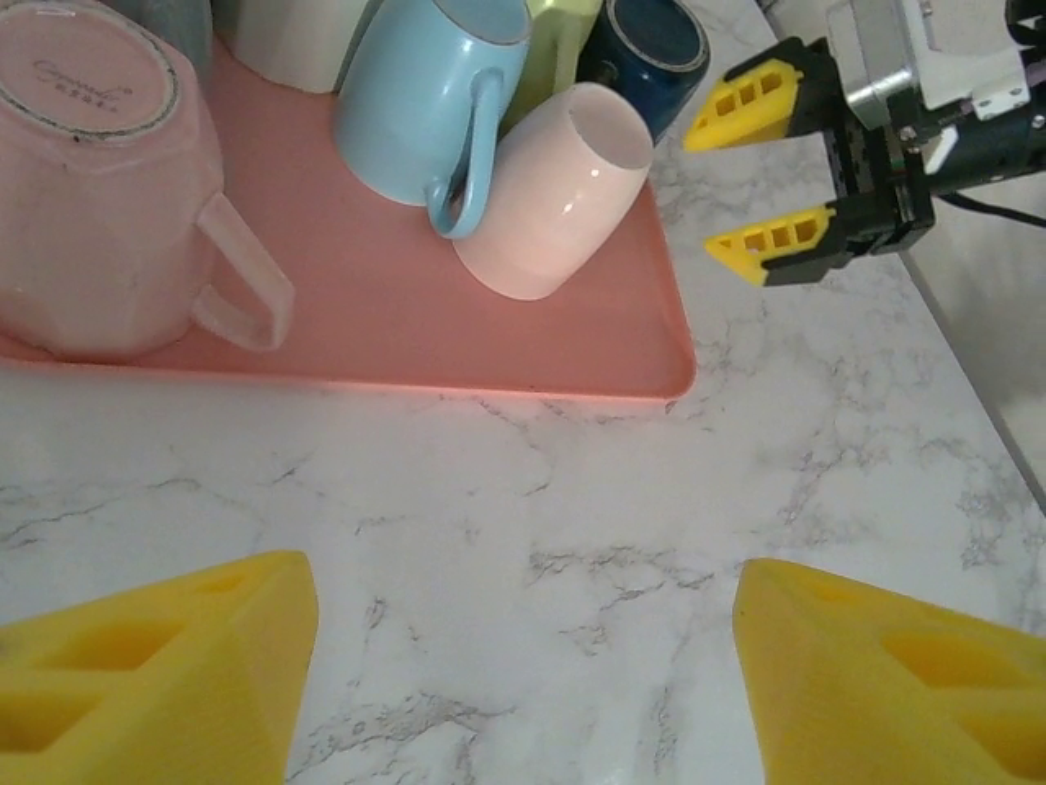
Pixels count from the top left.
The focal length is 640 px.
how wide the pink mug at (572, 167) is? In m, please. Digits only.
0.071
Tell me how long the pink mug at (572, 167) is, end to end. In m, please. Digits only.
0.118
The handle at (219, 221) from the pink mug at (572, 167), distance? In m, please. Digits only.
0.153
